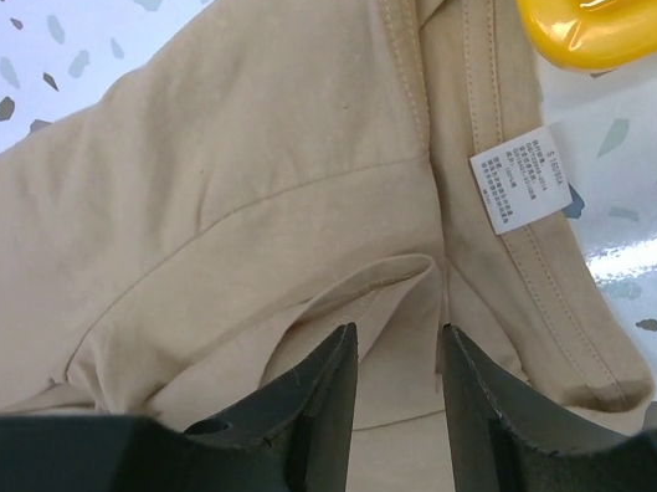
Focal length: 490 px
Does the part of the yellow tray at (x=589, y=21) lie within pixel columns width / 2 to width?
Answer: Yes
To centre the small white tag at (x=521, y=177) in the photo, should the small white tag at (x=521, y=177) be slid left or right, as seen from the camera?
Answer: Left
